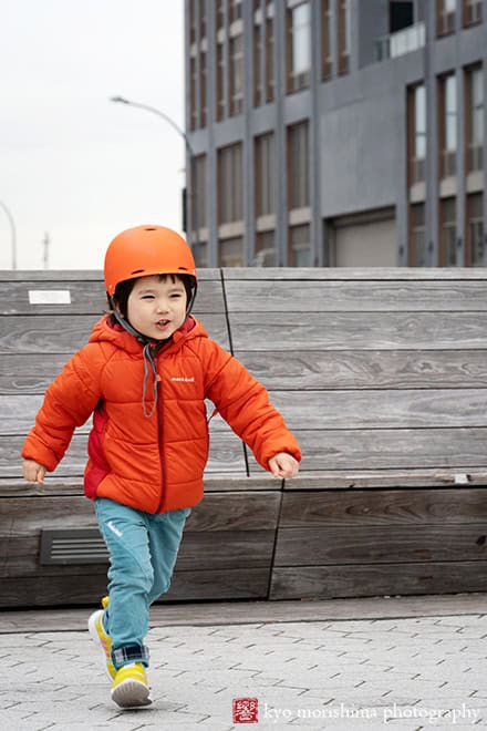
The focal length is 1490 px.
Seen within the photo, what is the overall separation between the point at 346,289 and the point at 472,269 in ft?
2.88

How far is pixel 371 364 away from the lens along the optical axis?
727 centimetres

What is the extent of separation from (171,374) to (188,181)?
5637 centimetres

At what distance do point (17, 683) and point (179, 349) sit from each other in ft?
3.90

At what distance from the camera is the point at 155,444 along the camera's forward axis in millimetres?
4531

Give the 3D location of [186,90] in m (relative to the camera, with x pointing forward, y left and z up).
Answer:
(59.72, 2.29, 11.04)

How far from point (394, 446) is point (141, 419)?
8.24ft

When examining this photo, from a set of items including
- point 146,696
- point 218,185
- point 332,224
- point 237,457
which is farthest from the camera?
point 218,185

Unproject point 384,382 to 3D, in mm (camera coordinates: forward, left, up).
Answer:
(7160, -679, -83)

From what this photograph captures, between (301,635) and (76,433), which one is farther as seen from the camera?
(76,433)

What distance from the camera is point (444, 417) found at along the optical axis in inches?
277

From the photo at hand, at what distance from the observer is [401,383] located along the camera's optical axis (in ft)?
23.5

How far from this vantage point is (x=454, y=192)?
39562 mm

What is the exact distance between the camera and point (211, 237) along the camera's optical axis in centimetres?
5628

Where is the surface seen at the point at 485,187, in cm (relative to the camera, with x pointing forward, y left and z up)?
(3797, -617, 453)

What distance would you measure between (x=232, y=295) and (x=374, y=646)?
114 inches

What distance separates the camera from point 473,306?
7.89 metres

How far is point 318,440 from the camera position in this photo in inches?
269

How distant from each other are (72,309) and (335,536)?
2069 mm

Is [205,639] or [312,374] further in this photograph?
[312,374]

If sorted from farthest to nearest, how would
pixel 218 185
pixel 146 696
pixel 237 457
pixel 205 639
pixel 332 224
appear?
1. pixel 218 185
2. pixel 332 224
3. pixel 237 457
4. pixel 205 639
5. pixel 146 696

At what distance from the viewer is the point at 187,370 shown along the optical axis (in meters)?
4.61

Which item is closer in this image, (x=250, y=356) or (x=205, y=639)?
(x=205, y=639)
